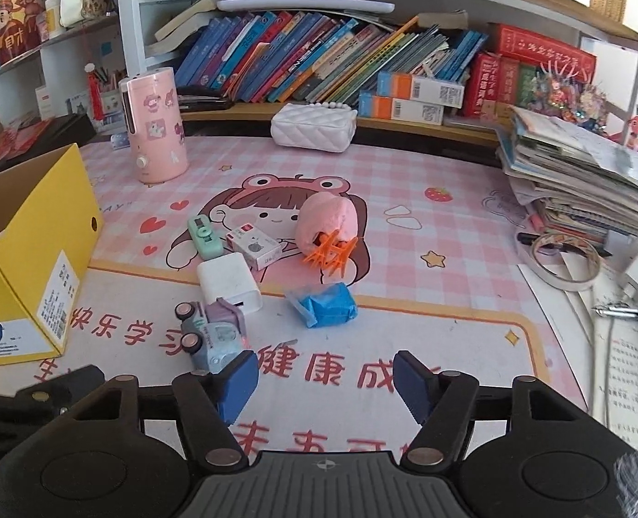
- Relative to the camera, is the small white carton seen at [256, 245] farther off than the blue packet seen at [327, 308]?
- yes
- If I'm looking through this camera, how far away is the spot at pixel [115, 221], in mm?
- 396 millimetres
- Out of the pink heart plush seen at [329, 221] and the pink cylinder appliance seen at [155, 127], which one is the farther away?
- the pink cylinder appliance
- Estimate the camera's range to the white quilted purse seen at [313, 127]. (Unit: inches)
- 19.4 inches
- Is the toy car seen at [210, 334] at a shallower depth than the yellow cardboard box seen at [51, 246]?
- yes
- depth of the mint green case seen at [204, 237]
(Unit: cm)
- 33.5 centimetres
